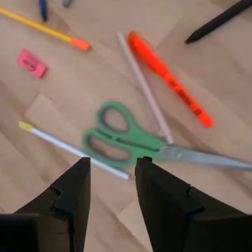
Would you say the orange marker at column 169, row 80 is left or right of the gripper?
Looks like right.

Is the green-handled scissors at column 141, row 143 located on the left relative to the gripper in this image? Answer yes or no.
No.

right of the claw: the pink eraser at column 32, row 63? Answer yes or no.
No.

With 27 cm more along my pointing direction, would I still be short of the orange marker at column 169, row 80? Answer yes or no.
No.

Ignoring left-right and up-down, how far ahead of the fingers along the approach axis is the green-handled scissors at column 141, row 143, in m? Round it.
Something like 0.15 m.

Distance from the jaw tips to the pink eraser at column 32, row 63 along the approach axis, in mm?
Close to 228 mm.

